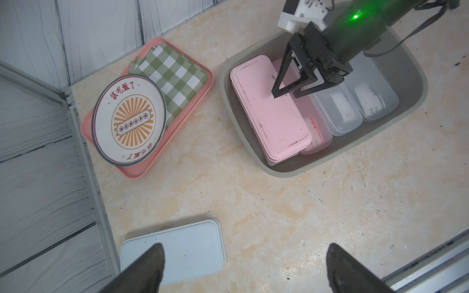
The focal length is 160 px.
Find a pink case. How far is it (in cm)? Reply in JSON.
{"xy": [277, 122], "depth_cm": 31.1}
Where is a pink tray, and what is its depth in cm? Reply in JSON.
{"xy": [134, 171], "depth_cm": 37.7}
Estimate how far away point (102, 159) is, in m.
0.397
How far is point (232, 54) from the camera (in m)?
0.416
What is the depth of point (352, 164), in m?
0.338
